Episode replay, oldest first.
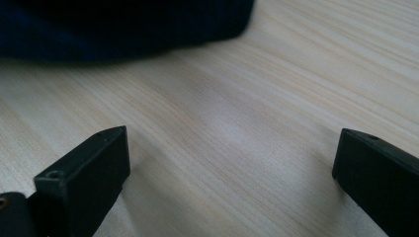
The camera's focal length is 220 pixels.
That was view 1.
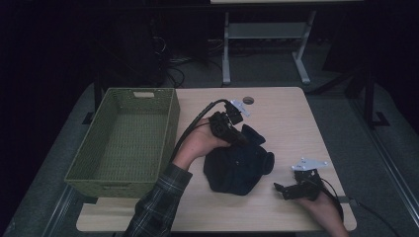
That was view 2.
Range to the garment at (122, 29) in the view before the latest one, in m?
0.130 metres
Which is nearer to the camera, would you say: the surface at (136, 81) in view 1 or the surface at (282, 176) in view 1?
the surface at (282, 176) in view 1
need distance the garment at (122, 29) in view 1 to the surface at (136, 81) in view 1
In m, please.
0.035 metres
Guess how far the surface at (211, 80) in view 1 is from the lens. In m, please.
0.122 metres
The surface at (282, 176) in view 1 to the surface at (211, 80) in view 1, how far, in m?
0.063 metres
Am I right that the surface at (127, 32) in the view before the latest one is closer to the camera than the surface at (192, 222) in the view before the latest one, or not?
nope
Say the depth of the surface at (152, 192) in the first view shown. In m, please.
0.096 metres
